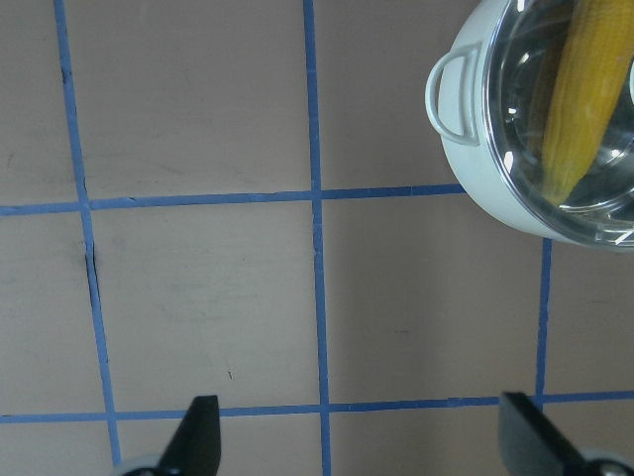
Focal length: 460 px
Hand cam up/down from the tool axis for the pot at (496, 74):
Up.
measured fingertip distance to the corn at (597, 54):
353 mm.
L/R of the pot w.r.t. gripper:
Right.
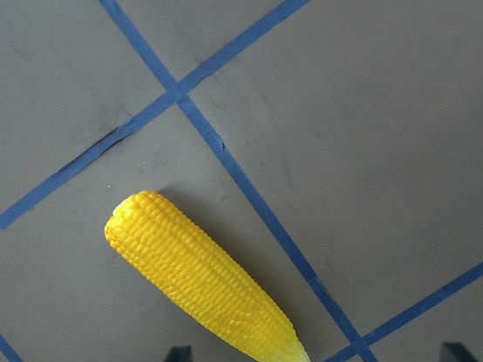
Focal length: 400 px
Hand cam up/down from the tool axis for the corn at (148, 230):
Up.
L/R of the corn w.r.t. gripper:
Left.
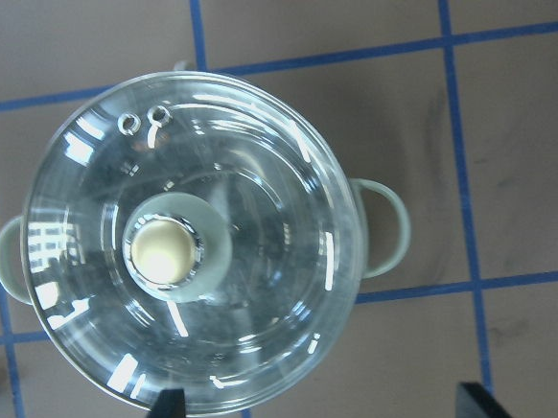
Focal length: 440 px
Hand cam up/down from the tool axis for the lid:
Up.
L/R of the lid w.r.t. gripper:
Left.
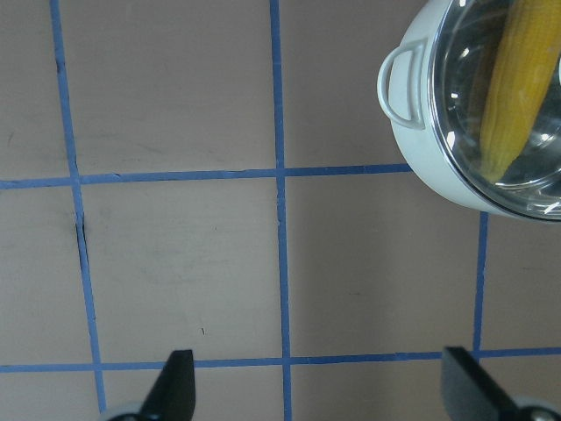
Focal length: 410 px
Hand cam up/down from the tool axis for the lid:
Up.
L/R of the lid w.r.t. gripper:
Right.
